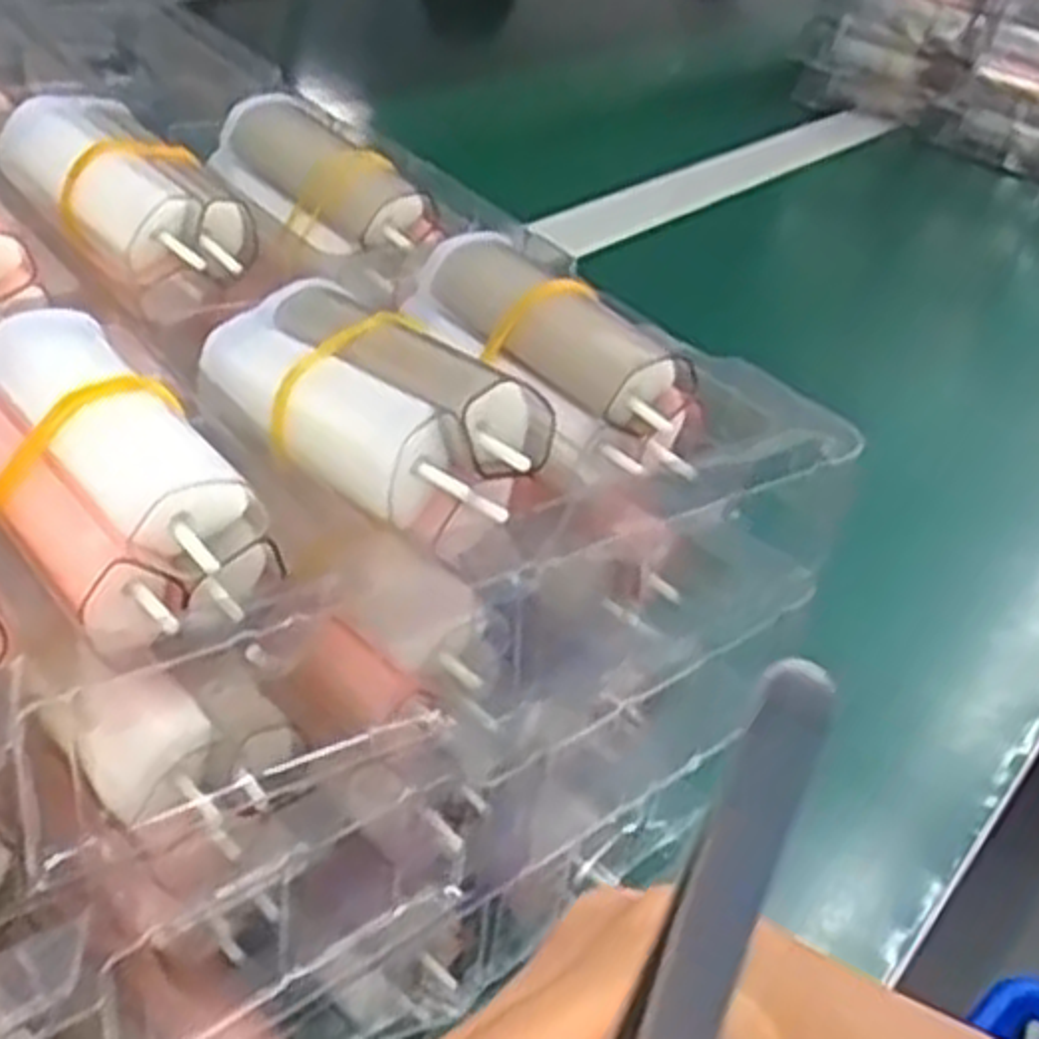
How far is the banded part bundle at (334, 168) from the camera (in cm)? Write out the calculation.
Endpoints: (229, 112), (413, 249)
Actual size ≈ 5.8 cm
Size in the image = sqrt((413 - 229)^2 + (249 - 112)^2) = 229 px
Focal length ≈ 1320 px
Distance = focal length * actual size / size in the image = 1320 * 5.8 / 229 = 33.4 cm
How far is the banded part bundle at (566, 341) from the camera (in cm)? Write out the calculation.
Endpoints: (419, 270), (693, 477)
Actual size ≈ 7.1 cm
Size in the image = sqrt((693 - 419)^2 + (477 - 270)^2) = 343 px
Distance = focal length * actual size / size in the image = 1320 * 7.1 / 343 = 27.3 cm
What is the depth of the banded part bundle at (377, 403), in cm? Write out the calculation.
Endpoints: (208, 334), (509, 512)
Actual size ≈ 6.3 cm
Size in the image = sqrt((509 - 208)^2 + (512 - 334)^2) = 350 px
Distance = focal length * actual size / size in the image = 1320 * 6.3 / 350 = 23.8 cm
